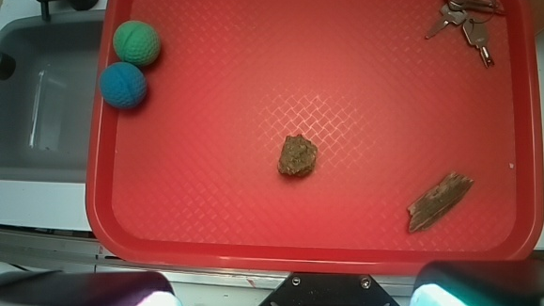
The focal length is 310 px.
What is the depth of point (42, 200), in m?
0.314
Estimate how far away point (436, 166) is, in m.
0.286
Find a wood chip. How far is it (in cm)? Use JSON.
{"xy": [440, 201], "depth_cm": 27.7}
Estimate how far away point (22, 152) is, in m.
0.319
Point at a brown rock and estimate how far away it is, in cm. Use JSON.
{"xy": [298, 156], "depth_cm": 28.1}
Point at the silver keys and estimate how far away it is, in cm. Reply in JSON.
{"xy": [462, 14], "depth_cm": 29.4}
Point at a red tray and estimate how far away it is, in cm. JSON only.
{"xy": [310, 254], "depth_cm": 27.6}
